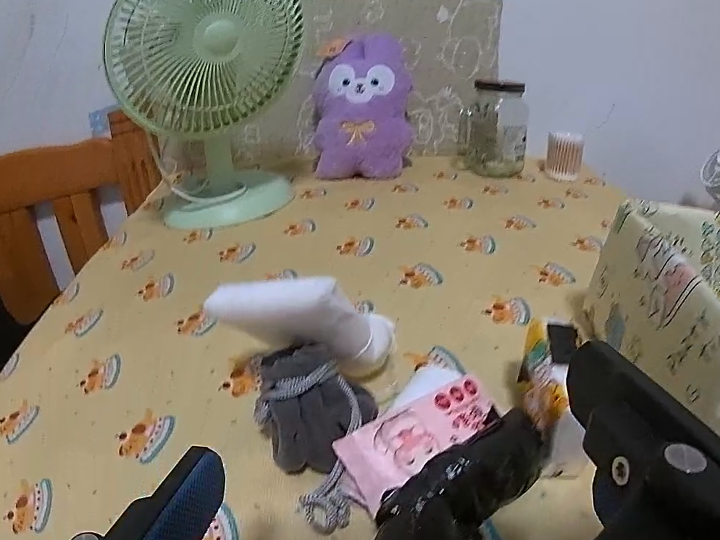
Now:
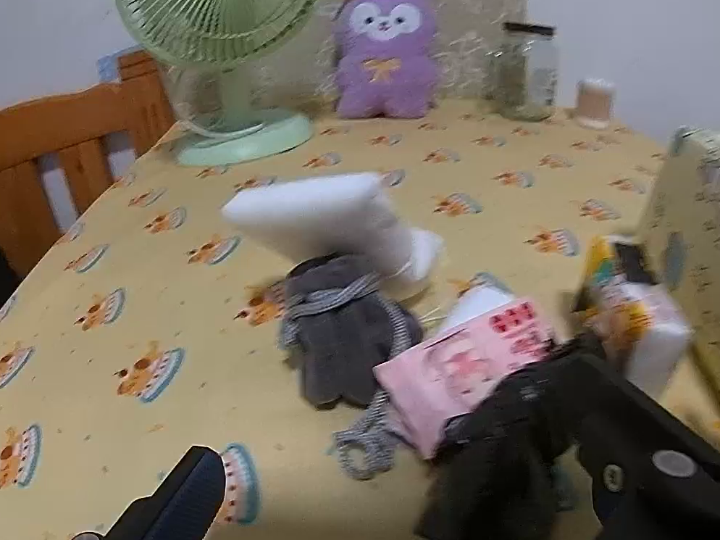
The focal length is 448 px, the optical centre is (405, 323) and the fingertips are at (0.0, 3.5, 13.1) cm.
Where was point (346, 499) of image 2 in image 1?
out of view
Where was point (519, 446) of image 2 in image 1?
[438, 515]
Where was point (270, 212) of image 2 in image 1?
[243, 309]
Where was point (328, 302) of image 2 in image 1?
[293, 389]
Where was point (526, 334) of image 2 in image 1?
[467, 409]
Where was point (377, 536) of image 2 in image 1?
out of view
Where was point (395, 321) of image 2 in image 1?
[351, 403]
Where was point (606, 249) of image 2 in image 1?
[542, 331]
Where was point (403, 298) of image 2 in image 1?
[364, 375]
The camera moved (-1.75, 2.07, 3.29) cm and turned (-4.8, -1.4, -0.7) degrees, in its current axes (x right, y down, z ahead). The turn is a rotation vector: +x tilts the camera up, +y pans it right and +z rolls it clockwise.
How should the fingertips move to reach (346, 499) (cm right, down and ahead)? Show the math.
Match in image 1: out of view, so can't triangulate
Estimated depth: about 15.4 cm
Right of the camera: about -2.2 cm
Down from the camera: about 6.4 cm
Offset = (right, down, depth) - fingertips = (-2.2, 6.4, 15.4) - (0.0, 3.5, 13.1) = (-2.2, 2.9, 2.3) cm
Between the fingers? no
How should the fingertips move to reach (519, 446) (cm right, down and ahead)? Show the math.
Match in image 1: (438, 515)
Lens distortion: small
Without the rotation = (438, 515) rotated by (4.8, 1.4, 0.7) degrees = (446, 473)
Parallax in x = 446 - 519 = -73 px
Pixels from centre = 446 - 405 = 41 px
Depth = (focal length * move right - pixels from centre * move ahead) / parallax = (448 * (-1.75) - 41 * 3.29) / (-73) = (-784 - 134.89) / (-73) = -918.89 / (-73) = 12.6 cm
Right of the camera: about 3.4 cm
Down from the camera: about 3.6 cm
Offset = (right, down, depth) - fingertips = (3.4, 3.6, 12.6) - (0.0, 3.5, 13.1) = (3.4, 0.1, -0.5) cm
Between the fingers? maybe
